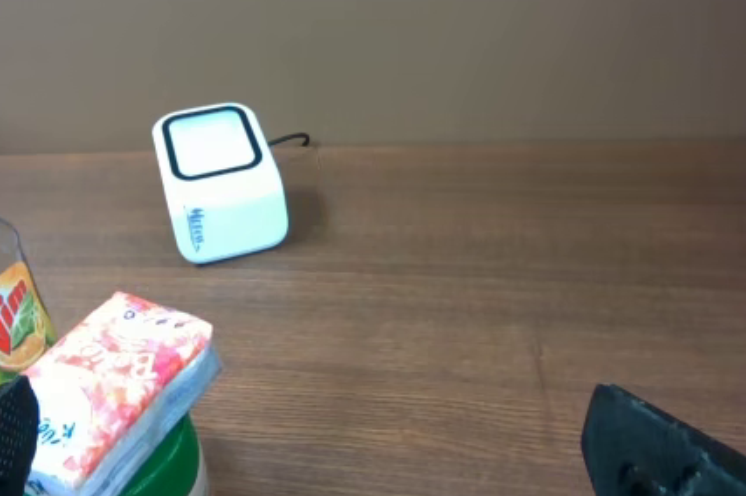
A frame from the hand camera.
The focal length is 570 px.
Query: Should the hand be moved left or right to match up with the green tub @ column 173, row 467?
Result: left
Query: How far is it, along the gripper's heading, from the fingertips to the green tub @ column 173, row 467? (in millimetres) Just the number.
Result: 67
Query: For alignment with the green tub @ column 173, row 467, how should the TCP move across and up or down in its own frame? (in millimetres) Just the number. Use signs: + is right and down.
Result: [-48, 93]
